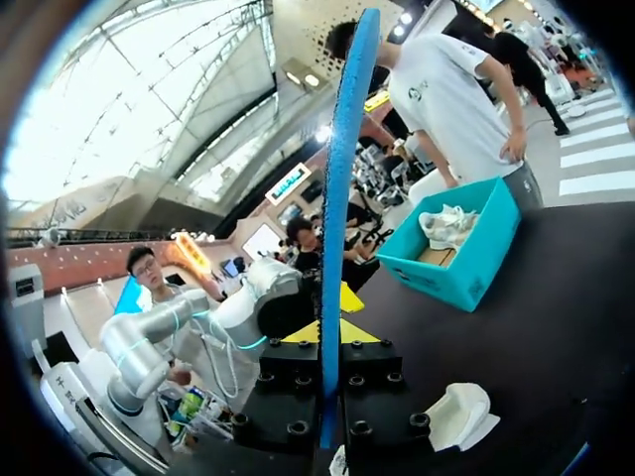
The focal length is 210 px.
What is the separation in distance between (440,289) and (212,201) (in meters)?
7.181

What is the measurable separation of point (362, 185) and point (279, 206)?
3206mm

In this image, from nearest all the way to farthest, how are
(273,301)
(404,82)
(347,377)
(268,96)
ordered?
(347,377) < (273,301) < (404,82) < (268,96)

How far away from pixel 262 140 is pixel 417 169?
4868mm

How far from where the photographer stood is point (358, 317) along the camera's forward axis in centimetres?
73.0

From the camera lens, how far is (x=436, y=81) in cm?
50.3

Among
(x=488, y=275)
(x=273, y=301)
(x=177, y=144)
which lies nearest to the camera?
(x=273, y=301)

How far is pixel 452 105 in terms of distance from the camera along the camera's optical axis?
20.79 inches

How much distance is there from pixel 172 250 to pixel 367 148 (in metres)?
5.164

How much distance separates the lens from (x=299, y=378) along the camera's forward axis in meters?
0.066

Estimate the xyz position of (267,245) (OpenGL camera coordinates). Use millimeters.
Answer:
(-2185, -48, -6896)

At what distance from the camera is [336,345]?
0.072 meters

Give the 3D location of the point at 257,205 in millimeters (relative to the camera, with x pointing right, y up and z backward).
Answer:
(-2653, 1371, -7080)

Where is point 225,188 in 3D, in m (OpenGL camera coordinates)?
(-3.576, 1.864, -6.252)

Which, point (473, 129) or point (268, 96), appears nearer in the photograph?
point (473, 129)

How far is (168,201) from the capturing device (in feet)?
13.985

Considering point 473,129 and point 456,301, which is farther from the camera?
point 473,129

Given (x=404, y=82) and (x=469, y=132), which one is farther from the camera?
(x=404, y=82)

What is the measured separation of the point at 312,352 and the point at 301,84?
681.9 centimetres

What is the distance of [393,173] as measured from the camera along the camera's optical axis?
3608mm

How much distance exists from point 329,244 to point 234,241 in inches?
300.47

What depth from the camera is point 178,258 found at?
3785 mm

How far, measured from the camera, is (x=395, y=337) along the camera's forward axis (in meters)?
0.500
